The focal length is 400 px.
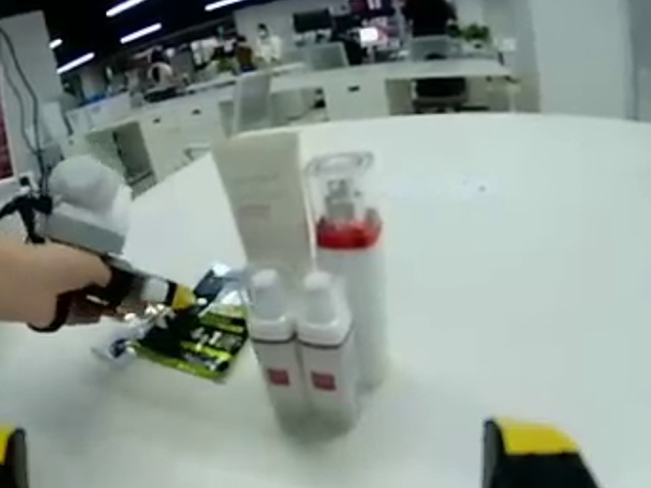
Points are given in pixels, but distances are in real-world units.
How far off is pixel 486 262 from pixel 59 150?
13.486 feet

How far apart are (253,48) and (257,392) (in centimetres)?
557.9

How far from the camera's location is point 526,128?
840 millimetres

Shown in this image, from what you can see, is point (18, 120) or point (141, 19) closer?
point (18, 120)

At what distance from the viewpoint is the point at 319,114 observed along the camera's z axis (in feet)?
13.887

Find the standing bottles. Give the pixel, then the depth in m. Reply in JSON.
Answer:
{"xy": [316, 310], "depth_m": 0.215}

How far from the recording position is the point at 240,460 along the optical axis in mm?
235

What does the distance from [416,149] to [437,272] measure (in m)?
0.448

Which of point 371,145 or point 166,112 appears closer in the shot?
point 371,145

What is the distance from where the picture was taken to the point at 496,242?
1.428 ft

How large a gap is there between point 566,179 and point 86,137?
386.4 cm

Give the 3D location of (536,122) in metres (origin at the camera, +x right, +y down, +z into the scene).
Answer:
(0.547, -0.302, 0.879)

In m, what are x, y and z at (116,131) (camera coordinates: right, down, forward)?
(-2.037, -1.144, 3.462)

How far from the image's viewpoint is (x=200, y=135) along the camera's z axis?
8.841 ft

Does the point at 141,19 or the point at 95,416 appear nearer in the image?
the point at 95,416

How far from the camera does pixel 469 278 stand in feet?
1.262

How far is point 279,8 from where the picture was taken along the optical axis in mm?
5205

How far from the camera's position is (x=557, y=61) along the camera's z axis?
2.078 meters
